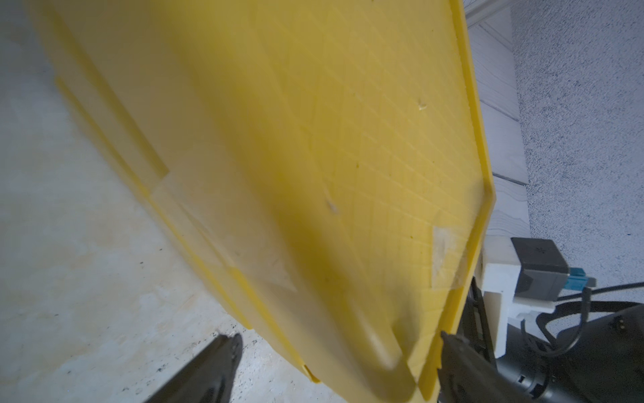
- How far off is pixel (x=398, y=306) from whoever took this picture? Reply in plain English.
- 8.8cm from the camera.
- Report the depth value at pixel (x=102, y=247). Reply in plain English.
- Roughly 18.4cm.
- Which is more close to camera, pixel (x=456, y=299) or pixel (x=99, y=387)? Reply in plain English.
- It's pixel (x=456, y=299).
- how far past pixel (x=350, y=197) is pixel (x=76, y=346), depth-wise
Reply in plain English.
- My estimate is 10.8cm.
